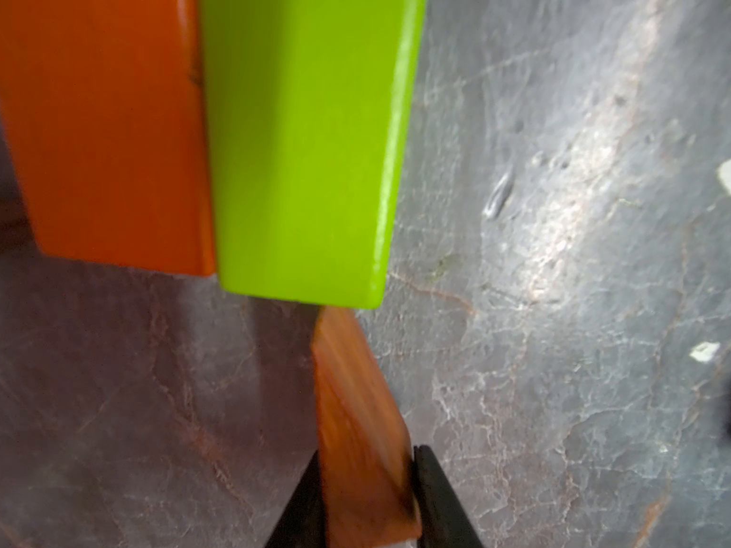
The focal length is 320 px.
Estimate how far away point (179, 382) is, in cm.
10.3
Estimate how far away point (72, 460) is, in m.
0.119
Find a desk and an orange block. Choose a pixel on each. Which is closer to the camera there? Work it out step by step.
Desk: pixel (611, 245), depth ~ 8.2 cm
Orange block: pixel (103, 138), depth ~ 4.7 cm
Comparison: 4.7 < 8.2
Answer: orange block
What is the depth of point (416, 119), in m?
0.072
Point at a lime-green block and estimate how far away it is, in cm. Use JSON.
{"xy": [311, 147], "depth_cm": 4.8}
